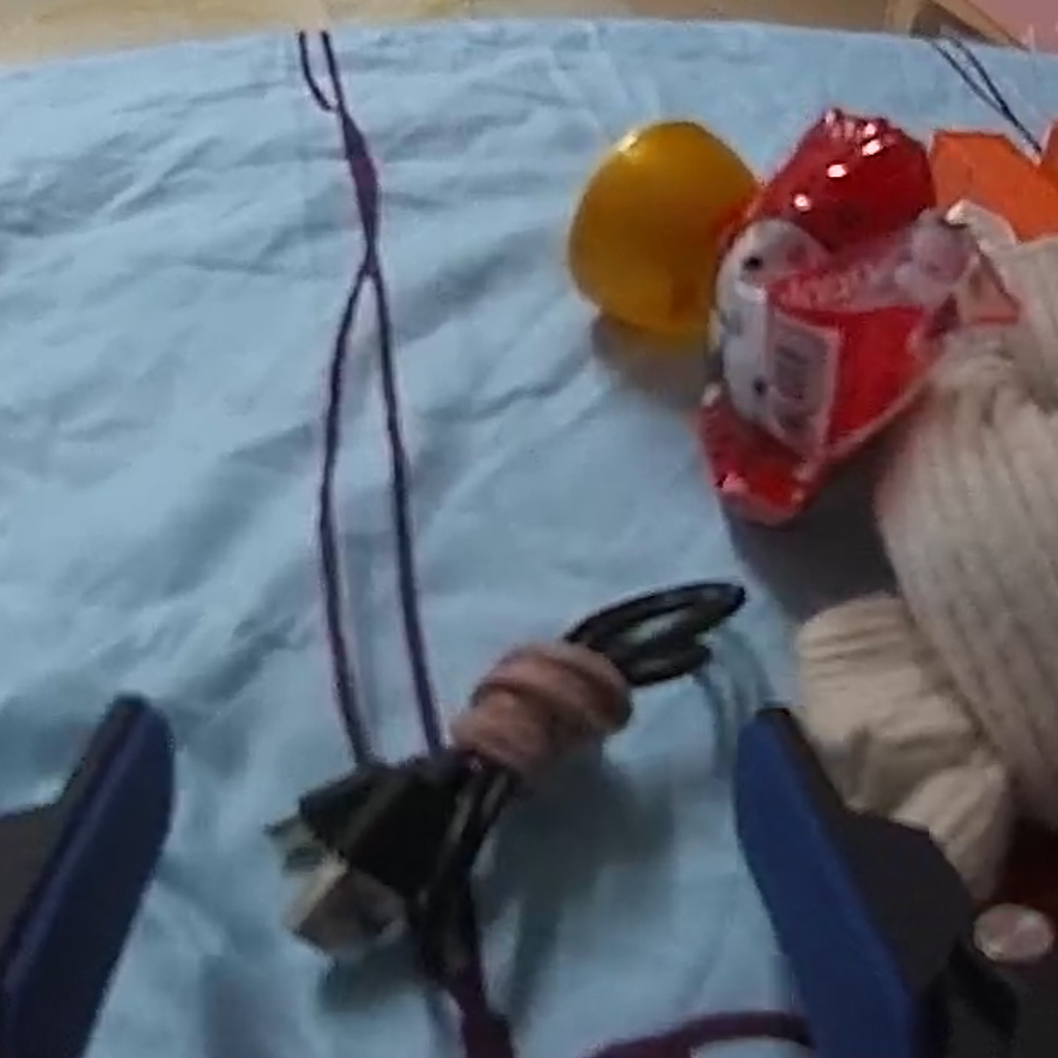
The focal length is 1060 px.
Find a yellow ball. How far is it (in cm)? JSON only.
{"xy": [655, 224], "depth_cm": 18.2}
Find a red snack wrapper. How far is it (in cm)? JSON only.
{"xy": [832, 327], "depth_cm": 13.4}
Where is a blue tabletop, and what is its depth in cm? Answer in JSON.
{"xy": [93, 352], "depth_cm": 19.8}
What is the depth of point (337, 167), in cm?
24.2
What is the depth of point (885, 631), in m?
0.131
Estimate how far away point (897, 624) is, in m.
0.131
